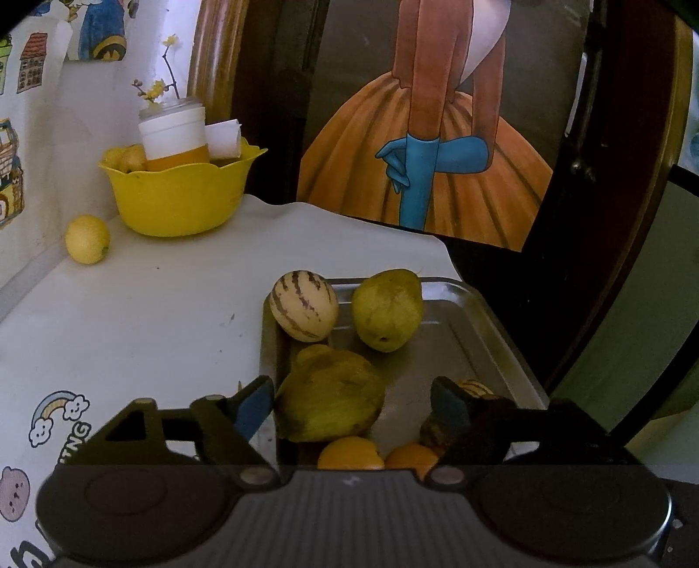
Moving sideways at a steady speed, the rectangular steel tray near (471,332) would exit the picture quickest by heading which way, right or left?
right
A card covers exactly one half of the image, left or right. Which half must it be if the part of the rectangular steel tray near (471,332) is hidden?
right
